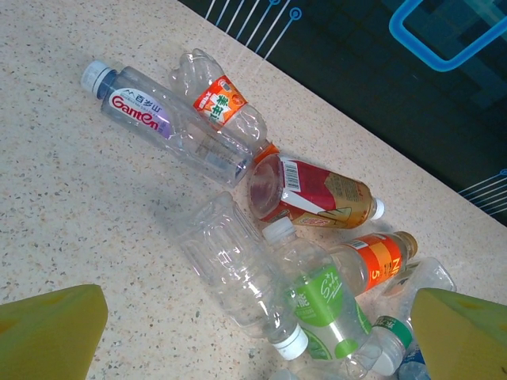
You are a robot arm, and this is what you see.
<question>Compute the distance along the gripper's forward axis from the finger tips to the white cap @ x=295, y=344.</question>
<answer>4.5 inches</answer>
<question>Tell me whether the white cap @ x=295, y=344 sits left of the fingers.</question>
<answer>No</answer>
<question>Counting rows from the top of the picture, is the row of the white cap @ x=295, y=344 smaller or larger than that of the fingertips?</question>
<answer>Larger</answer>
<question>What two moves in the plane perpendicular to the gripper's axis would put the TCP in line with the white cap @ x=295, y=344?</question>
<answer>1.3 inches right / 6.8 inches down</answer>
